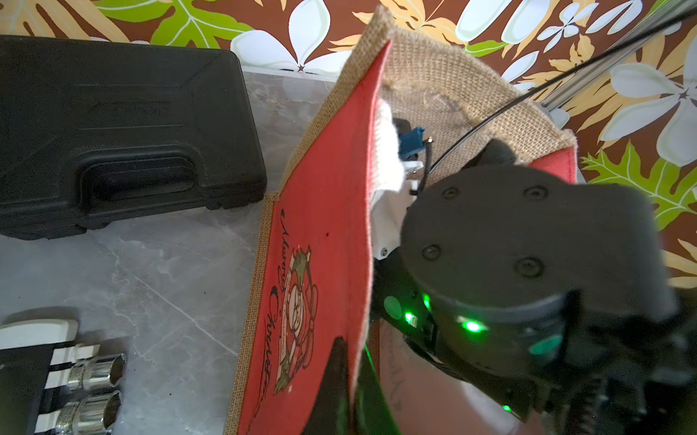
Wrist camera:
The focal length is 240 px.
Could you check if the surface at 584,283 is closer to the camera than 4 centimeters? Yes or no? no
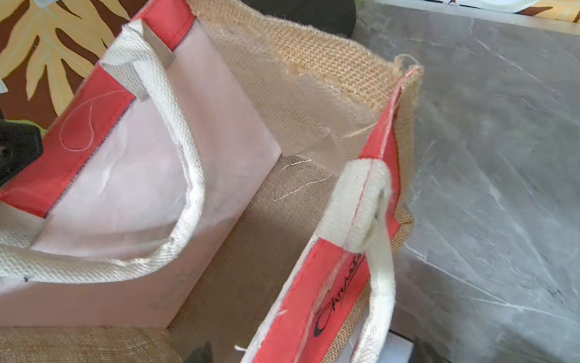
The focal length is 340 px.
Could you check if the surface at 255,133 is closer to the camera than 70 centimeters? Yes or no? yes
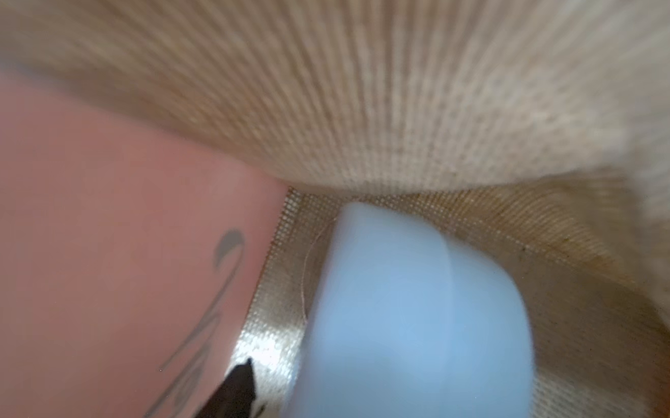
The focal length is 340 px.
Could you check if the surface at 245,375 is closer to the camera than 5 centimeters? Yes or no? no
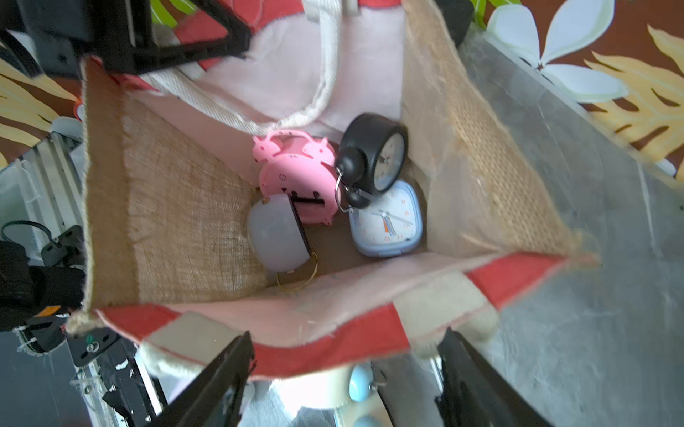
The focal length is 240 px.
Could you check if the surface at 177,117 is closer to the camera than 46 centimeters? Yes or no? yes
